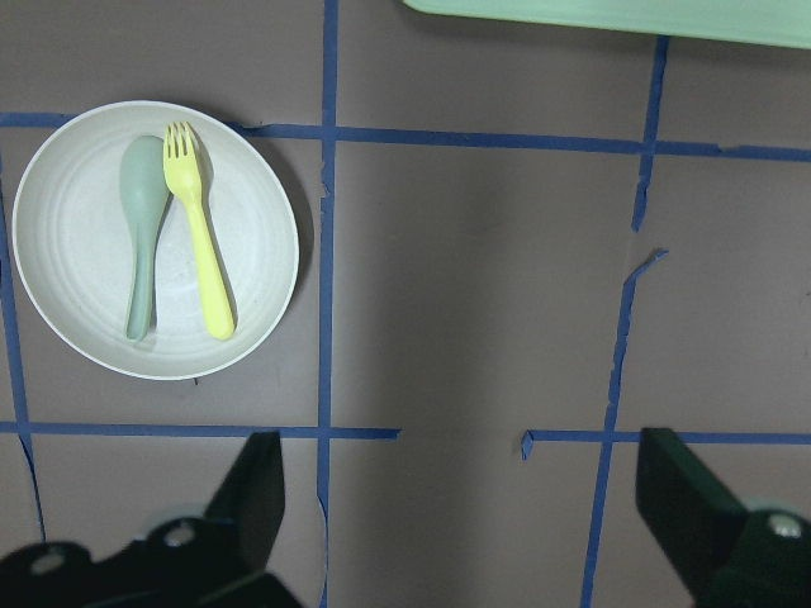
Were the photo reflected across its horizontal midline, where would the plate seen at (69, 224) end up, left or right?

Left

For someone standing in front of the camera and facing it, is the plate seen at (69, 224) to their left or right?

Right

